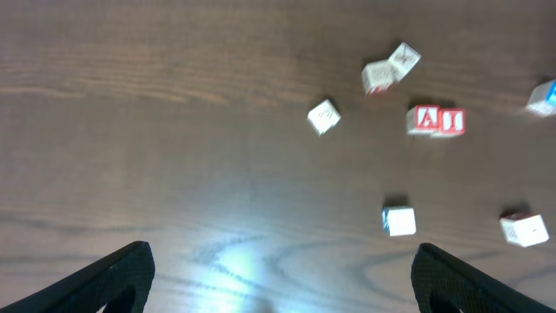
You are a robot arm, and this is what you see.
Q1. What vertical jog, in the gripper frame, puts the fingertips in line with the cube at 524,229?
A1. The up/down offset of the cube at 524,229 from the tool axis, in the tool frame, is 15.4cm down.

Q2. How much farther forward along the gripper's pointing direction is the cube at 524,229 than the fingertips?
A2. About 19.4cm along the axis.

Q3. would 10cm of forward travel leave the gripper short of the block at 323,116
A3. yes

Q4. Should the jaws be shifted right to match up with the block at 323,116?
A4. yes

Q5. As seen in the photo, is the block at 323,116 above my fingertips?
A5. Yes.

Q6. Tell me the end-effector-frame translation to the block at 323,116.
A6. The gripper should go 5.6cm to the right, 4.1cm down and 27.6cm forward.

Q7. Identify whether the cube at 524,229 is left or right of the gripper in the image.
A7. Easy: right.

